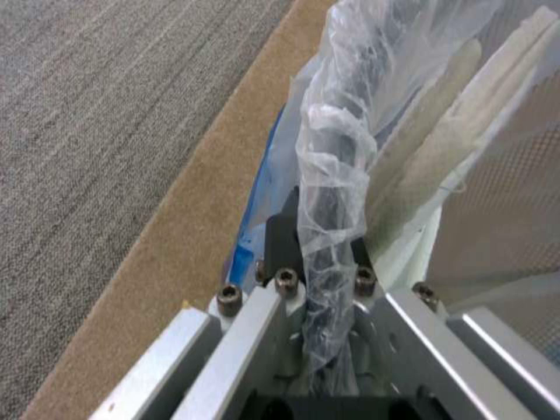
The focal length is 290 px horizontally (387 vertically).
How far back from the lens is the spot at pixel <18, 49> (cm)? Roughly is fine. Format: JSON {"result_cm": 48}
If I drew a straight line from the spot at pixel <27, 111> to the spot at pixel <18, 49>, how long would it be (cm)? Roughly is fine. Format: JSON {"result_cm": 11}
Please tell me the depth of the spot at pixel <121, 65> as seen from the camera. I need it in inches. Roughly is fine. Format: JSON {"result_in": 20}
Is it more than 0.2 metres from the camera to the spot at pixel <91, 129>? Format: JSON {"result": true}
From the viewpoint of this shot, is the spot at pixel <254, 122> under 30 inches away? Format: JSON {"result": true}
